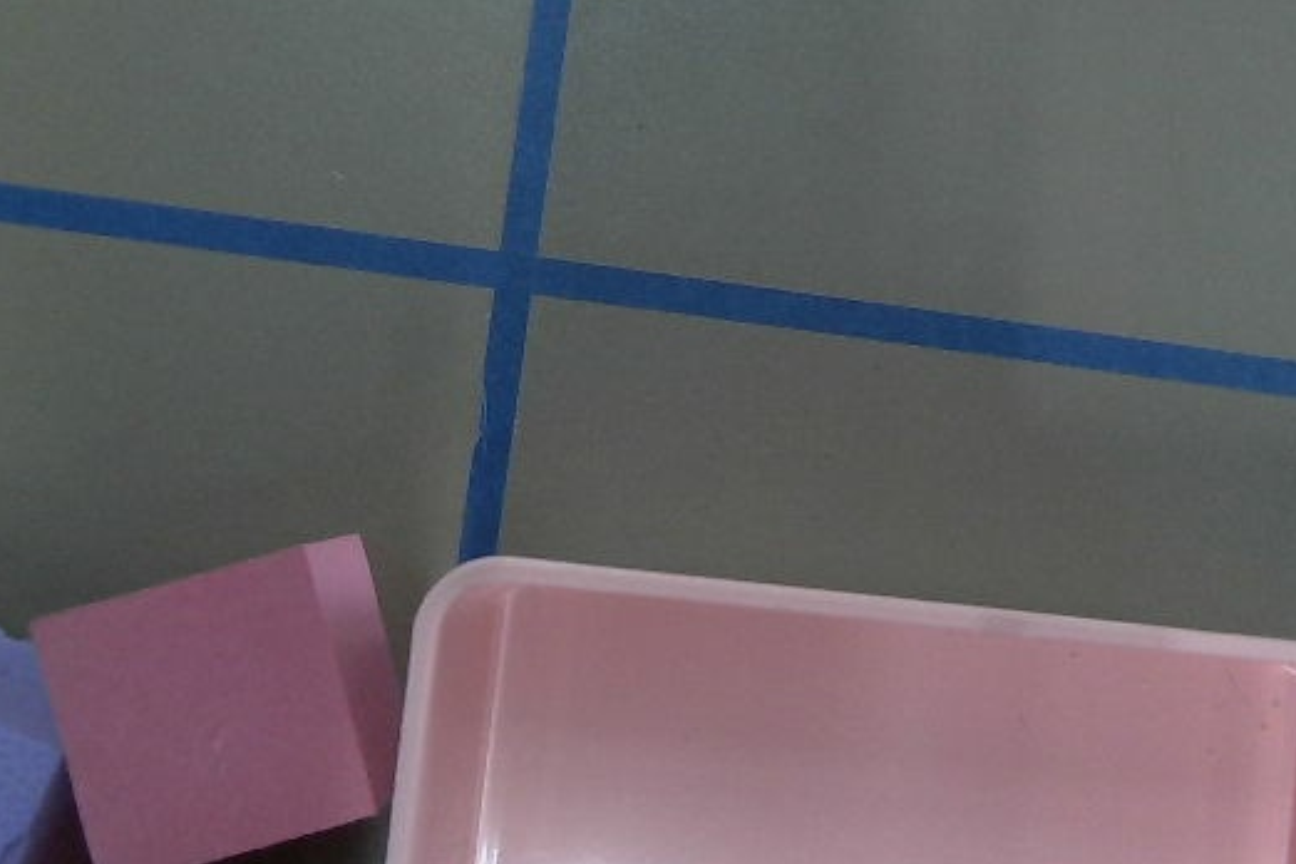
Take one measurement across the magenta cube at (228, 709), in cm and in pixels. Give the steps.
Actual size ≈ 6.0 cm
Opposite edges: (192, 577), (267, 847)
Size in pixels = √((267 − 192)² + (847 − 577)²) = 280 px
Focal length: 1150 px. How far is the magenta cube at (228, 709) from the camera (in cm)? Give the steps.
Distance = focal length × actual size ÷ size in pixels = 1150 × 6.0 ÷ 280 = 24.6 cm
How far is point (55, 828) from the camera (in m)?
0.26
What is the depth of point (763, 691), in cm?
30.7
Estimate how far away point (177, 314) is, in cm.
30.1
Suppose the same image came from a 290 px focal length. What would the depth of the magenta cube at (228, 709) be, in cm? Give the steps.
Distance = focal length × actual size ÷ size in pixels = 290 × 6.0 ÷ 280 = 6.2 cm
